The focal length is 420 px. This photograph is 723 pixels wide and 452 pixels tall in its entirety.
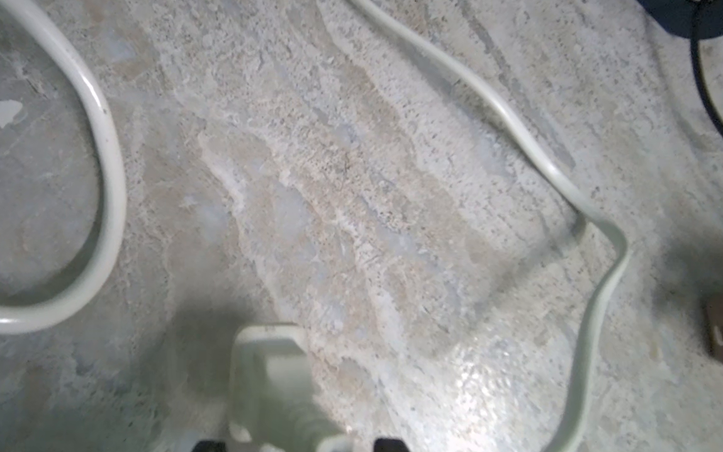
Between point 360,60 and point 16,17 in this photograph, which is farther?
point 360,60

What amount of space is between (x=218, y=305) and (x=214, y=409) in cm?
2.8

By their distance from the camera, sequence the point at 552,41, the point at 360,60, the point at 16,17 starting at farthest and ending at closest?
the point at 552,41, the point at 360,60, the point at 16,17

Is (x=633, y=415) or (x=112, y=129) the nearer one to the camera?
(x=112, y=129)

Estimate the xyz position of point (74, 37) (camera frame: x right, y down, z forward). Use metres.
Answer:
(-0.089, -0.055, 0.119)

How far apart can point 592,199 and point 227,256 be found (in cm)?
13.9

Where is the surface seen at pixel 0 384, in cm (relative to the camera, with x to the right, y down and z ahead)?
(-9.7, 4.0, 10.1)

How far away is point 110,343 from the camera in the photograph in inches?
4.39

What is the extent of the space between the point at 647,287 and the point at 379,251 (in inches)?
4.24

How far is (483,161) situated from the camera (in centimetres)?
16.4

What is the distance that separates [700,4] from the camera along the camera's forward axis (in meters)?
0.19

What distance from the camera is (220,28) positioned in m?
0.14

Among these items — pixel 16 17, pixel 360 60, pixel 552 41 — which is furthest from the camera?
pixel 552 41

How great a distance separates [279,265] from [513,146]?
0.10 m

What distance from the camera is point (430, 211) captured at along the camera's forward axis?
15.3 centimetres

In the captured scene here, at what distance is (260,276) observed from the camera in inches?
5.09

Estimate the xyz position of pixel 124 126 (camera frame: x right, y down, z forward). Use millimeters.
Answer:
(-73, -29, 120)

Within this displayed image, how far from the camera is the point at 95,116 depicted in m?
0.12

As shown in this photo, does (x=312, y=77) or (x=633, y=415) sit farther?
(x=633, y=415)

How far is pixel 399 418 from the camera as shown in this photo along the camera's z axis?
13.8cm

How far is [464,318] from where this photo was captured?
0.15 meters

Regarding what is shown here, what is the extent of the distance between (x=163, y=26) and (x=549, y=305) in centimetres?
16.1

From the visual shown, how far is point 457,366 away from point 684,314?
0.10 m
